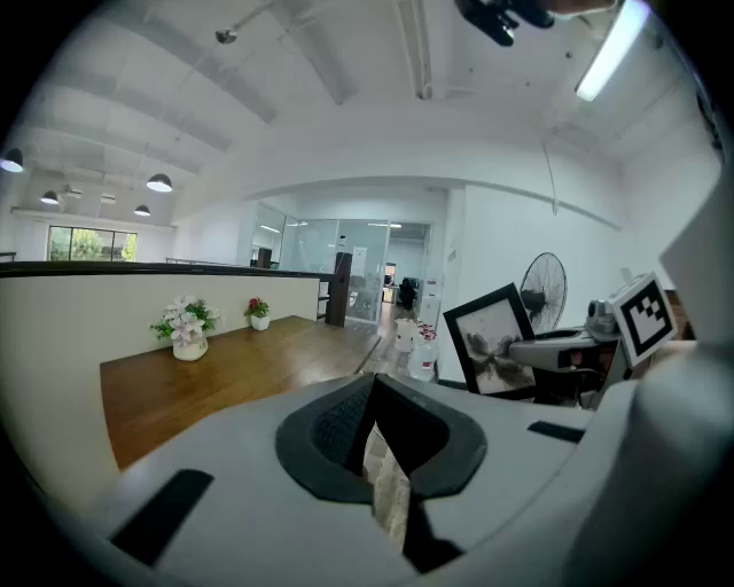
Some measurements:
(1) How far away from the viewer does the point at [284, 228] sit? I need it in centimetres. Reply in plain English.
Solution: The estimated depth of the point at [284, 228] from the camera is 385.9 cm.
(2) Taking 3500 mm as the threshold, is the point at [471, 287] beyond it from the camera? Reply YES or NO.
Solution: NO
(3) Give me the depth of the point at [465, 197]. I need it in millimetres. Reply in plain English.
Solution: From where the picture was taken, the point at [465, 197] is about 1529 mm away.
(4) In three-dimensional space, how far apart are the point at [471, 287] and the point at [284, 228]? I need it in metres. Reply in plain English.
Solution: The point at [284, 228] lies at a distance from the point at [471, 287] of about 4.147 m.
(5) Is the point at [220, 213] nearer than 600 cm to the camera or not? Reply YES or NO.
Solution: YES
